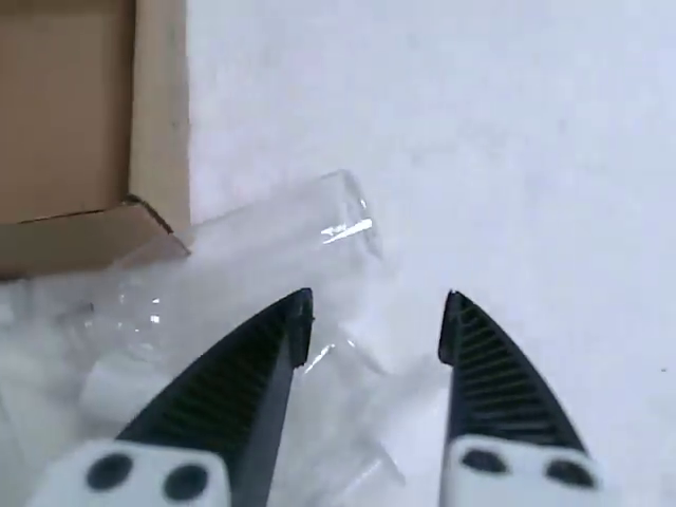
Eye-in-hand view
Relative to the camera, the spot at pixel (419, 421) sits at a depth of 0.181 meters.
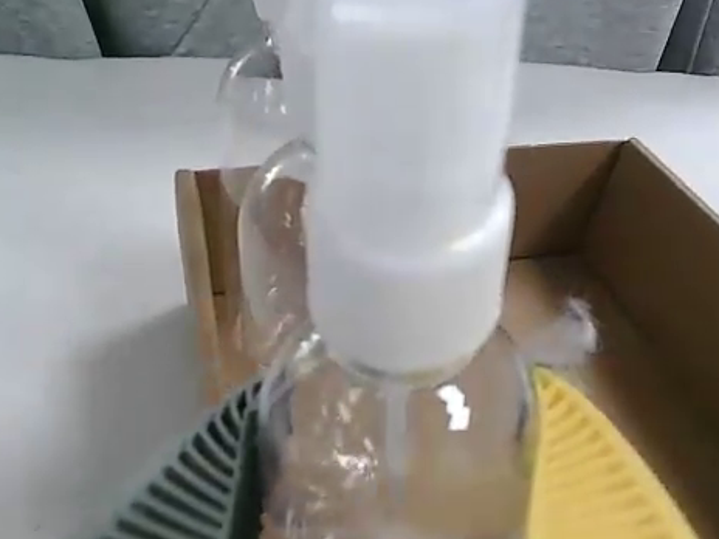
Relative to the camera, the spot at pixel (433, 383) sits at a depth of 0.091 meters.
